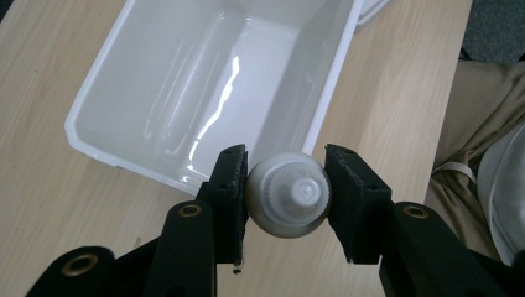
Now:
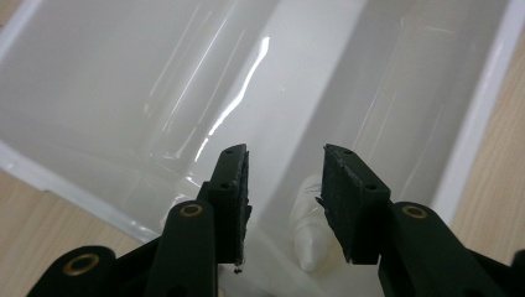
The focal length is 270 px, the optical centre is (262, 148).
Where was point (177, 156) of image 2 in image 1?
[176, 154]
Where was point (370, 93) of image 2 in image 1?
[306, 96]
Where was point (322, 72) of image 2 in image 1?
[272, 85]
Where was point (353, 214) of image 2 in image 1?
on the gripper
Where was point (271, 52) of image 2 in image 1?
[236, 74]
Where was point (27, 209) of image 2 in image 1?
[73, 201]
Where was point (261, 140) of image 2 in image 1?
[234, 136]
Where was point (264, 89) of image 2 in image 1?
[232, 100]
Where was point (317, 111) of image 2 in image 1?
[270, 112]
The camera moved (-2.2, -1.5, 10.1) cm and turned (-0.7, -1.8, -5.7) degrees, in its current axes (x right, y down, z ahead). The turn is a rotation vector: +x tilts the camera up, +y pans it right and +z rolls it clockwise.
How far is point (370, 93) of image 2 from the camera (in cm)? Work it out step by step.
In image 1: (306, 96)
Lens distortion: small
With the camera's turn undone = (306, 96) rotated by (0.7, 1.8, 5.7) degrees = (320, 97)
Shift in x = 320 − 370 = -50 px
Pixels from centre = 320 − 262 = 58 px
Depth = (focal length × move right − pixels from centre × move ahead) ÷ shift = (270 × (-2.2) − 58 × 10.1) ÷ (-50) = (-594 − 585.8) ÷ (-50) = -1179.8 ÷ (-50) = 23.6 cm
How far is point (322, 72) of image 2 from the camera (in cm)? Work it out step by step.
In image 1: (272, 85)
Lens distortion: small
With the camera's turn undone = (272, 85) rotated by (0.7, 1.8, 5.7) degrees = (287, 83)
Shift in x = 287 − 322 = -35 px
Pixels from centre = 287 − 262 = 25 px
Depth = (focal length × move right − pixels from centre × move ahead) ÷ shift = (270 × (-2.2) − 25 × 10.1) ÷ (-35) = (-594 − 252.5) ÷ (-35) = -846.5 ÷ (-35) = 24.2 cm
